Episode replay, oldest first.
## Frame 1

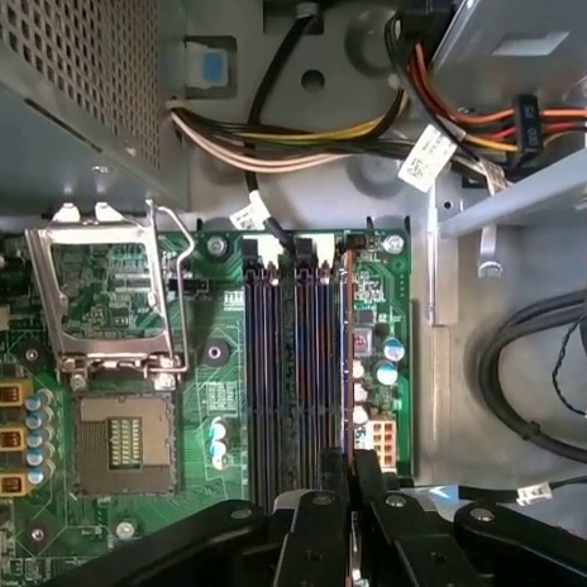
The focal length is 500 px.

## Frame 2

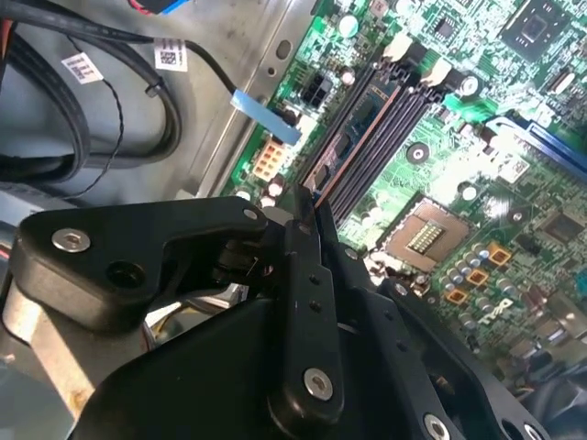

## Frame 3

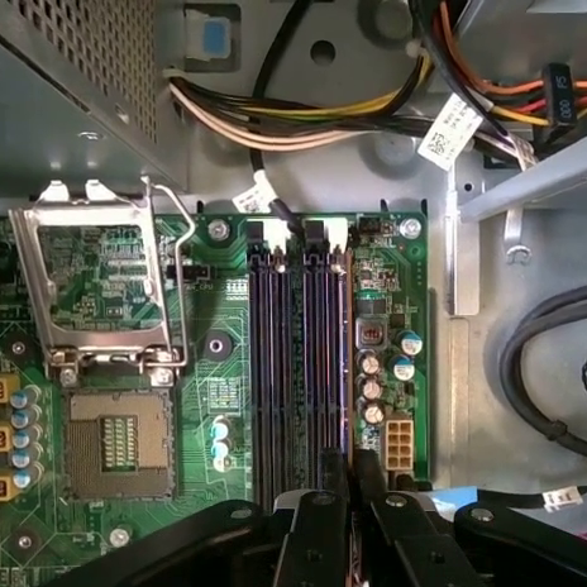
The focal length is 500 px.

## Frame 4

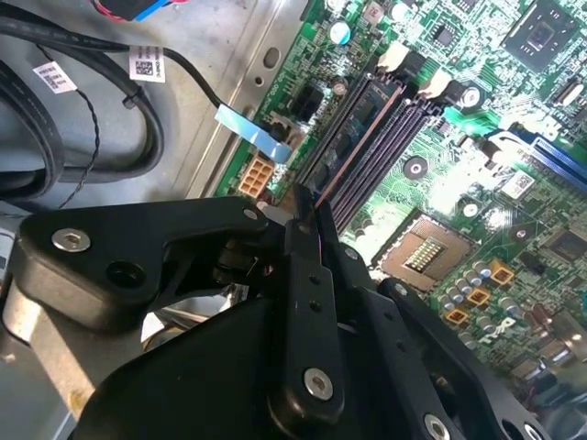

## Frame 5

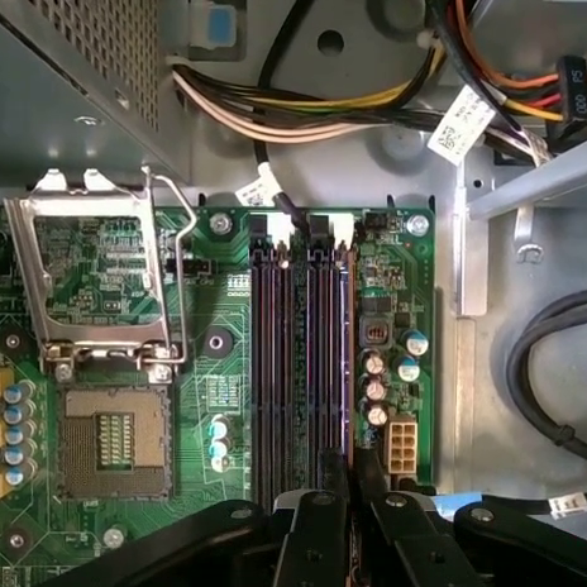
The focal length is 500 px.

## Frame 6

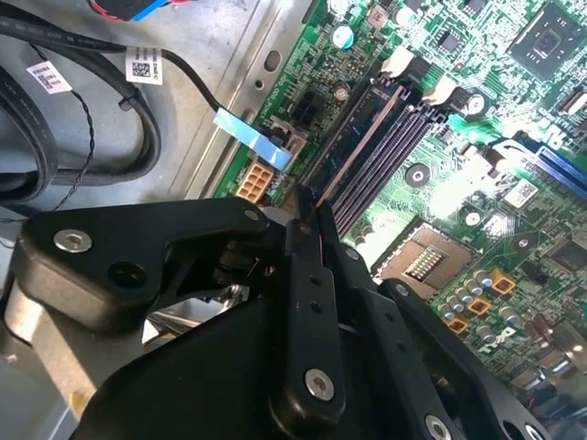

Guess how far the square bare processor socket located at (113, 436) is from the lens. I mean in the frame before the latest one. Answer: 18.5cm.
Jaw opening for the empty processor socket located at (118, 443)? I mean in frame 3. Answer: 4.0cm.
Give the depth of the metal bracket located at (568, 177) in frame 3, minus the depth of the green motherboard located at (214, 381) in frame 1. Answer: -8.9cm.
